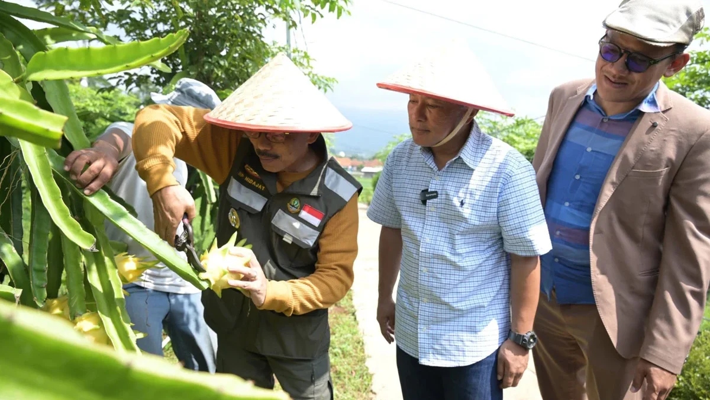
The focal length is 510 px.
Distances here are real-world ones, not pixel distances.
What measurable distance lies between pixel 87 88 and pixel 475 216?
7065 millimetres

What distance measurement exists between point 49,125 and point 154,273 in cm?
165

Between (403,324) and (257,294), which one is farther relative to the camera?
(403,324)

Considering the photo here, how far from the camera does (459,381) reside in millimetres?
1760

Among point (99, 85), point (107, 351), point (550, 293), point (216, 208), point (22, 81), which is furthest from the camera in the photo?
point (99, 85)

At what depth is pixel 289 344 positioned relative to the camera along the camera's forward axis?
175cm

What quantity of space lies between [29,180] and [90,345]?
987 mm

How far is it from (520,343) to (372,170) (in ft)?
77.0

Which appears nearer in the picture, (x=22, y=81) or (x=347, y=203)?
(x=22, y=81)

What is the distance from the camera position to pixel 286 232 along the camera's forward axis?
5.47ft

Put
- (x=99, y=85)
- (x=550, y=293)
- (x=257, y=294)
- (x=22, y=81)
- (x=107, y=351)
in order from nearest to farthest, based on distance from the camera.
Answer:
(x=107, y=351) → (x=22, y=81) → (x=257, y=294) → (x=550, y=293) → (x=99, y=85)

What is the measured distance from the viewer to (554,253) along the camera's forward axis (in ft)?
6.59

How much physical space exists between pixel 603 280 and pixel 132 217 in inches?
60.3

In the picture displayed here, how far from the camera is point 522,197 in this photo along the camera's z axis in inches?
64.7

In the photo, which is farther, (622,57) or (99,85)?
(99,85)

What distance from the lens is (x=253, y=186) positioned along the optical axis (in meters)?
1.72

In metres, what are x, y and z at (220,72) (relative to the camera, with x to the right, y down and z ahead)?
(-0.81, -0.77, 3.10)

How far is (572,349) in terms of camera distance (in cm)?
215

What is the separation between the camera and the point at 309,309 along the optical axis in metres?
1.63

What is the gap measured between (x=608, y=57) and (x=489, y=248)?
78 cm

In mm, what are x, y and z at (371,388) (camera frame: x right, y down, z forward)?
(99, 1142, 3123)

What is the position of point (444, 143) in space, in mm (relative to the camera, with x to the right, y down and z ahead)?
(305, -193, 1748)

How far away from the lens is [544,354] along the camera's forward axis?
87.8 inches
